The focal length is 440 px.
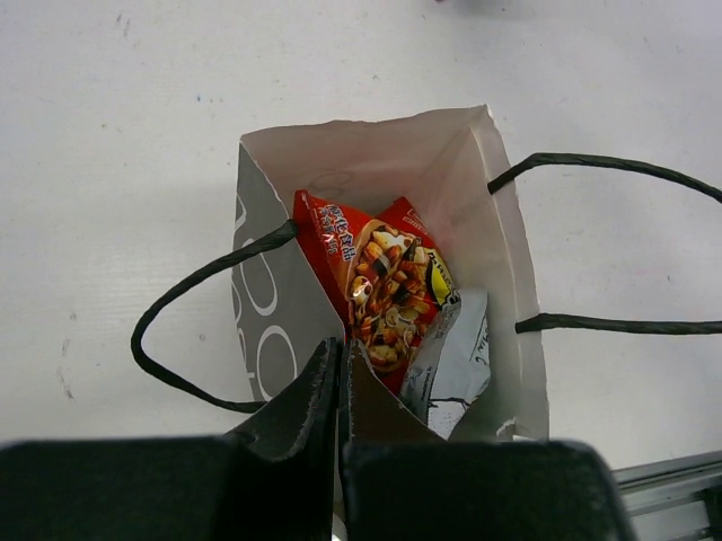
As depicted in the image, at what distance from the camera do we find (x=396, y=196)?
22.2cm

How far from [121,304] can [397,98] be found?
293mm

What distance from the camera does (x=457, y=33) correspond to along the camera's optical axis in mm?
434

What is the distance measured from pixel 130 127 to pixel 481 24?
34.7 cm

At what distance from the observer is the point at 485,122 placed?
18.1 centimetres

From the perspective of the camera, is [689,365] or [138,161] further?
[689,365]

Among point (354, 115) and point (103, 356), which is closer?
point (103, 356)

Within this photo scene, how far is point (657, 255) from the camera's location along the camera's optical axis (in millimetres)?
429

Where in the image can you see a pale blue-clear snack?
(454, 362)

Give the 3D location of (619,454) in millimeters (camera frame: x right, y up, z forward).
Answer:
(220, -158, 381)

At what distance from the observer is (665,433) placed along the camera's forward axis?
0.39 meters

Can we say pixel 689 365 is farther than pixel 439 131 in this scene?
Yes

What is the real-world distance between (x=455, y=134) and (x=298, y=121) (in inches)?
9.03

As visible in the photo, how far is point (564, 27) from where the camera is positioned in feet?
1.52

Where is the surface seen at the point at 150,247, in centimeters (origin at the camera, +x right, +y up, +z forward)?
(-16.8, 2.1, 33.7)

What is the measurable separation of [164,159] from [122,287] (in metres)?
0.11

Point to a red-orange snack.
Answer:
(378, 287)

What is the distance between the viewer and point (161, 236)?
341mm

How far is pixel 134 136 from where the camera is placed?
35.1 centimetres
